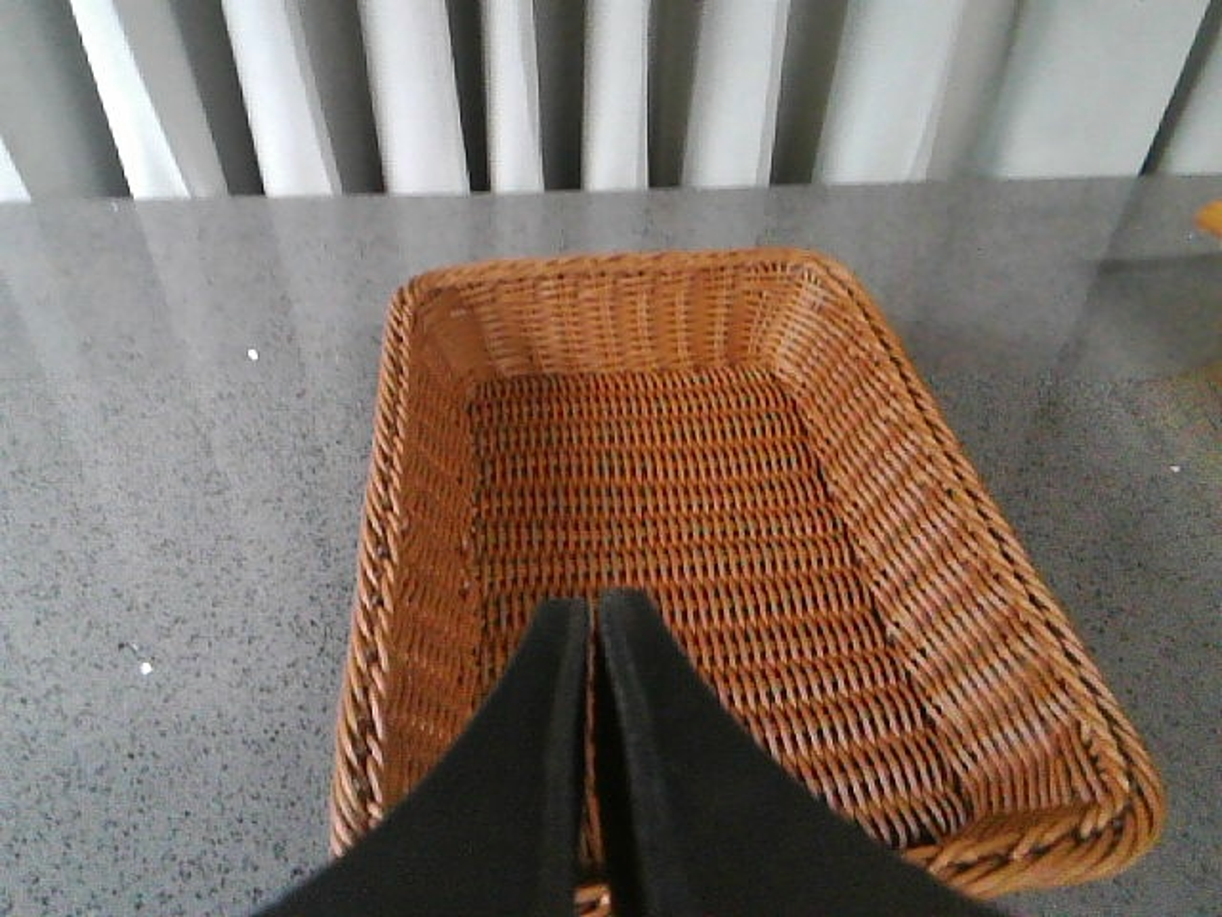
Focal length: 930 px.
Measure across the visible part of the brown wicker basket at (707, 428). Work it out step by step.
True size: about 24.4 cm
Opposite edges: (362, 537), (1040, 583)
Size in the image = sqrt((1040 - 362)^2 + (583 - 537)^2) = 680 px
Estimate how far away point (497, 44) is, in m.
0.632
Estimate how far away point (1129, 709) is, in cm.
37.0
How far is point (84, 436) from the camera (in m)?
0.479
